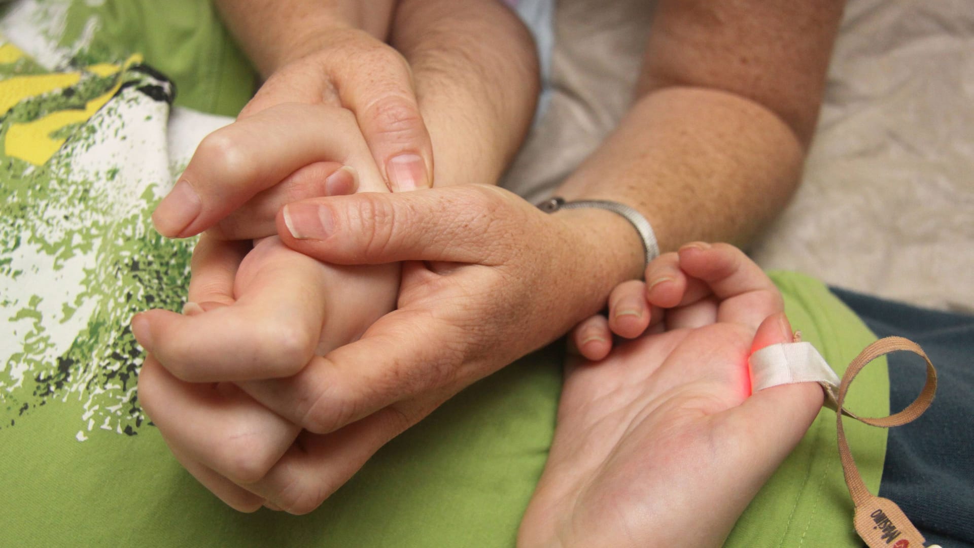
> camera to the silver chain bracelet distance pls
35.2 centimetres.
